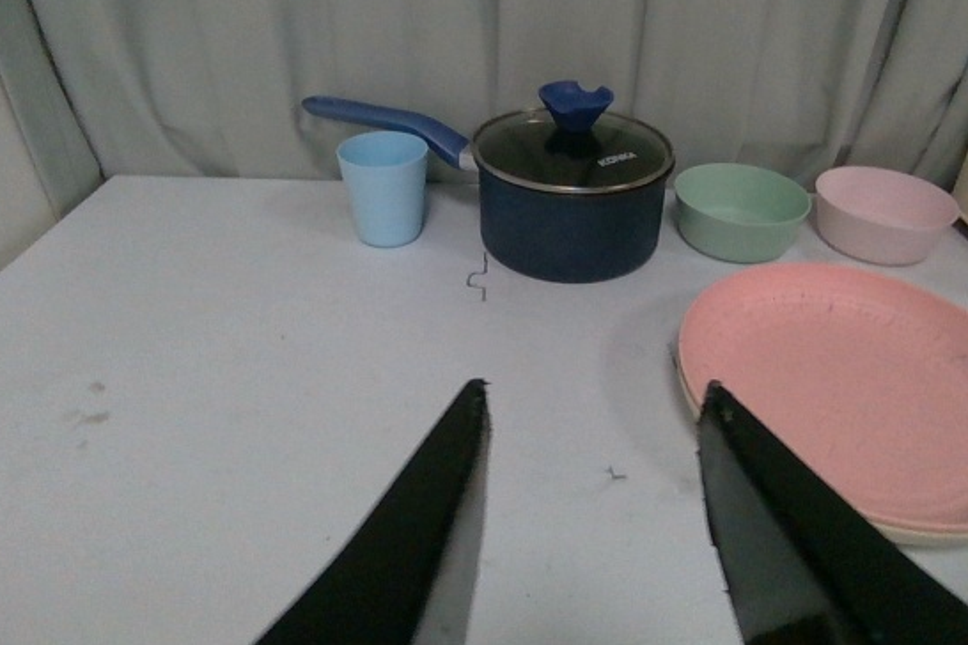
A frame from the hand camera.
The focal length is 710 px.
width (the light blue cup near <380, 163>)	64mm
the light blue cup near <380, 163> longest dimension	102mm
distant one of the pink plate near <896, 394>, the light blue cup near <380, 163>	the light blue cup
